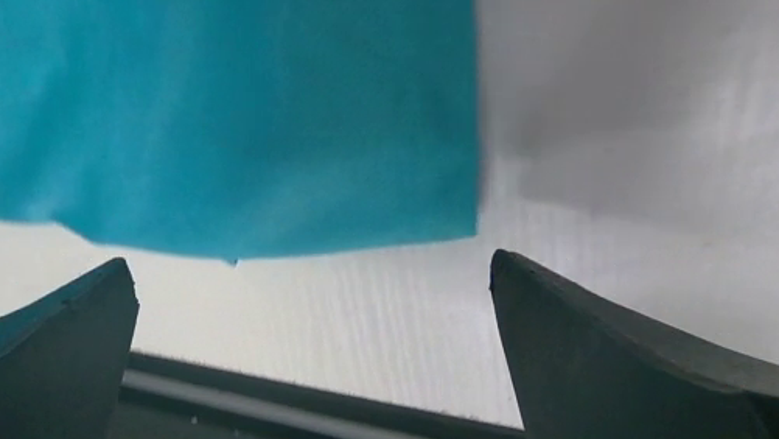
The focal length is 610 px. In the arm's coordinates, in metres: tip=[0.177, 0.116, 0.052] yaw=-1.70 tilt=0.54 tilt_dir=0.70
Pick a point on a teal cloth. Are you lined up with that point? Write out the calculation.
Teal cloth: at (159, 30)
Where the gripper would land: (369, 191)
Gap right in the image: about -0.069 m
Gap up in the image: about 0.041 m
Image right, in the arm's axes = (cos(yaw), sin(yaw)) = (cos(-1.70), sin(-1.70)) = (-0.129, -0.992)
Image up, in the arm's axes = (-sin(yaw), cos(yaw)) = (0.992, -0.129)
Move = gap right * image right + gap up * image up = -0.069 * (-0.129, -0.992) + 0.041 * (0.992, -0.129) = (0.050, 0.063) m
Goal = tip + move = (0.177, 0.116) + (0.050, 0.063) = (0.227, 0.179) m
Distance to move = sqrt(0.050^2 + 0.063^2) = 0.080 m
Lined up (within 0.02 m)? 0.080 >= 0.02, so no
